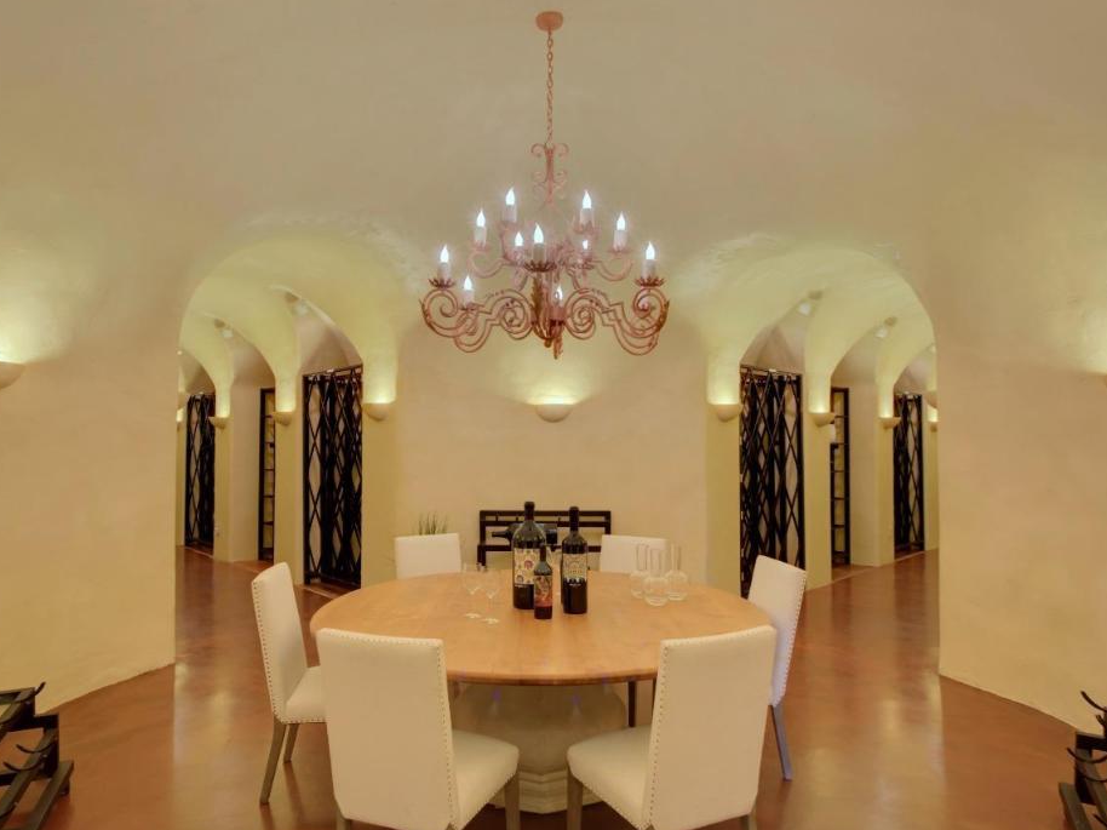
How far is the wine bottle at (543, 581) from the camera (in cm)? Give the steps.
Opposite edges: (543, 544), (542, 619)
Actual span ≈ 25.7 cm
Apparent span = √((543 - 542)² + (619 - 544)²) = 75 px
Focal length ≈ 710 px
Distance from the camera = focal length · actual span / apparent span = 710 · 25.7 / 75 = 243.3 cm
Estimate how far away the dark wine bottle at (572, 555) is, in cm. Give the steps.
Opposite edges: (575, 507), (574, 615)
Actual span ≈ 38.3 cm
Apparent span = √((575 - 574)² + (615 - 507)²) = 108 px
Distance from the camera = focal length · actual span / apparent span = 710 · 38.3 / 108 = 251.8 cm
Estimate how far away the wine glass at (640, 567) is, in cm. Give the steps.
Opposite edges: (644, 541), (639, 598)
Actual span ≈ 22.5 cm
Apparent span = √((644 - 639)² + (598 - 541)²) = 57 px
Distance from the camera = focal length · actual span / apparent span = 710 · 22.5 / 57 = 280.3 cm
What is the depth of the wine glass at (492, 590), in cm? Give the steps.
Opposite edges: (490, 569), (490, 606)
Actual span ≈ 15.2 cm
Apparent span = 606 - 569 = 37 px
Distance from the camera = focal length · actual span / apparent span = 710 · 15.2 / 37 = 291.7 cm
